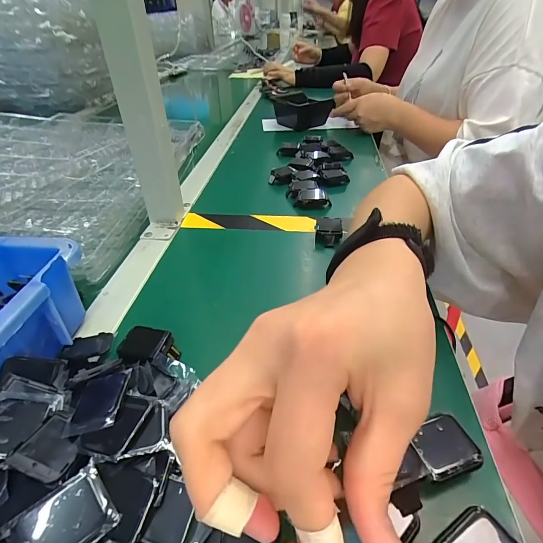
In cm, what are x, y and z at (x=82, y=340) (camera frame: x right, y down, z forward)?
(-16.8, 6.1, 30.4)

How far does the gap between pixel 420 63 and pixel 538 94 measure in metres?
0.25

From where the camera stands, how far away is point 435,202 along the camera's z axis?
0.916 feet

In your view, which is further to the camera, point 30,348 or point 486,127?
point 486,127

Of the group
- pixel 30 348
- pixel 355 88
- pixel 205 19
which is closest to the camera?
pixel 30 348

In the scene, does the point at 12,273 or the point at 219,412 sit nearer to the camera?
the point at 219,412

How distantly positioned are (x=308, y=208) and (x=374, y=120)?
36.5 centimetres

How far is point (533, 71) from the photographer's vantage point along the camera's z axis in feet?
1.75

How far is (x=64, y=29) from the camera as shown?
908 millimetres

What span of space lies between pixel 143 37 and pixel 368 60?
108.9 cm

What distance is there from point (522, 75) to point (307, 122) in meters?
0.41

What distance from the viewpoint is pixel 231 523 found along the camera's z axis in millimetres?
111

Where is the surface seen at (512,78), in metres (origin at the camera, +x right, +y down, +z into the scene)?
(0.382, -0.306, 0.542)

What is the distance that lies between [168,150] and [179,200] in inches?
2.73

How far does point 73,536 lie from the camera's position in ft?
0.57

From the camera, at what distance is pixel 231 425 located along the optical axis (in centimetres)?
11.6

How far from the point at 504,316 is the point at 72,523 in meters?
0.37

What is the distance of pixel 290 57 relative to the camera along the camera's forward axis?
1.52 m

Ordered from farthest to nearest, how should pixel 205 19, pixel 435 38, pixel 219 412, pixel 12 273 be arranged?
1. pixel 205 19
2. pixel 435 38
3. pixel 12 273
4. pixel 219 412

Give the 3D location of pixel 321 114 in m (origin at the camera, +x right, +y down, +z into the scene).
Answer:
(0.115, -0.364, 0.795)

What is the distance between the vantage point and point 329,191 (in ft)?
1.77

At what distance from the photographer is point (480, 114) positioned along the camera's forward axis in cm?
58.3

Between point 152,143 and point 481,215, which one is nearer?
point 481,215
